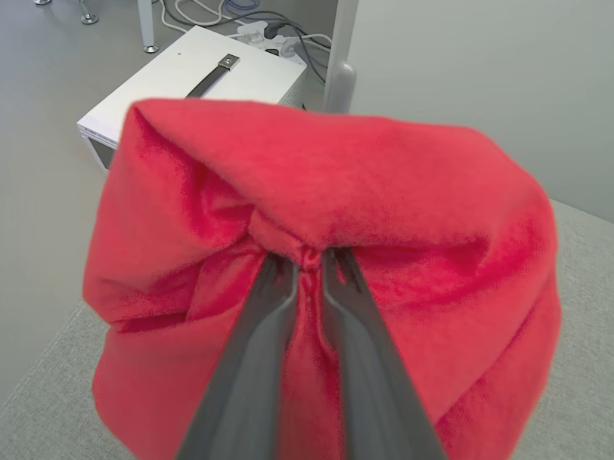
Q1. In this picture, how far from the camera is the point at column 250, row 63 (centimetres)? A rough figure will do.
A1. 69 centimetres.

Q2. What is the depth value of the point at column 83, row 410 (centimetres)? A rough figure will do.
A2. 22 centimetres.

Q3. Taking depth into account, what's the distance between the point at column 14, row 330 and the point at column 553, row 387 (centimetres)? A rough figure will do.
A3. 74 centimetres.

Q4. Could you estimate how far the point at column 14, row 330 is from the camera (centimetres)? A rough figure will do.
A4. 60 centimetres.

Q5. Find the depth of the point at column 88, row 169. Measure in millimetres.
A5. 759 millimetres.

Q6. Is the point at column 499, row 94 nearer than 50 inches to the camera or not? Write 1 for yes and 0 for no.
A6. 1

